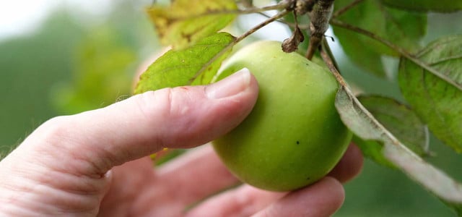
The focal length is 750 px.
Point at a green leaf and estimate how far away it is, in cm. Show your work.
Position in the image: (188, 64)
Edge pixels: (135, 90), (234, 40)
Size in the image = √((234 − 135)² + (90 − 40)²) = 111 px
True size ≈ 4.5 cm
Depth = focal length × true size ÷ size in the image = 750 × 4.5 ÷ 111 = 30.4 cm
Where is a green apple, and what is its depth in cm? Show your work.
Position in the image: (284, 121)
Edge pixels: (279, 42), (286, 189)
Size in the image = √((286 − 279)² + (189 − 42)²) = 147 px
True size ≈ 5.9 cm
Depth = focal length × true size ÷ size in the image = 750 × 5.9 ÷ 147 = 30.1 cm
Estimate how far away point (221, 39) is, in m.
0.301
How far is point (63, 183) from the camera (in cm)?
31.6
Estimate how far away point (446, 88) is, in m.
0.315
